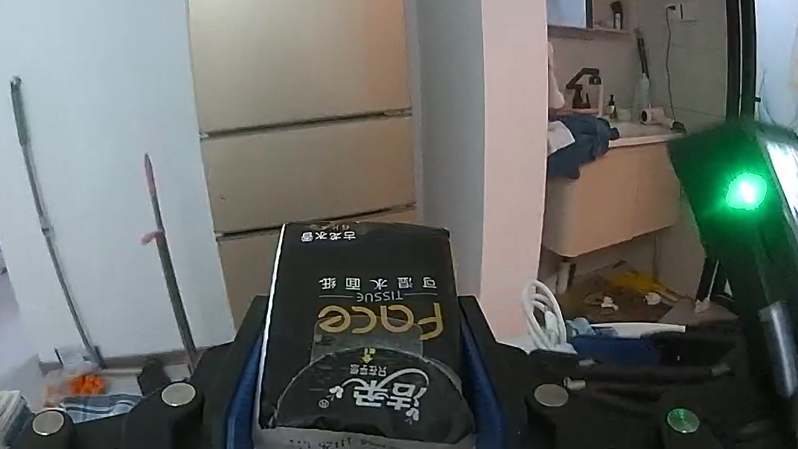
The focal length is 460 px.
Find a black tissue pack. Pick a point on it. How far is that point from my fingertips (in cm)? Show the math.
Where the fingertips would meet: at (363, 307), depth ≈ 13.1 cm
Black tissue pack: at (362, 356), depth ≈ 9.3 cm
Forward = object depth - fingertip depth = 9.3 - 13.1 = -3.8 cm
Right of the fingertips ≈ 0.0 cm
Down from the fingertips ≈ 0.1 cm
Distance = sqrt(forward^2 + right^2 + down^2) = sqrt((-3.8)^2 + 0.0^2 + 0.1^2) = 3.8 cm
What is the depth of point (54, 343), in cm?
149.9
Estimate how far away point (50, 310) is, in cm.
146.5
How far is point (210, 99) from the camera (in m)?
1.00
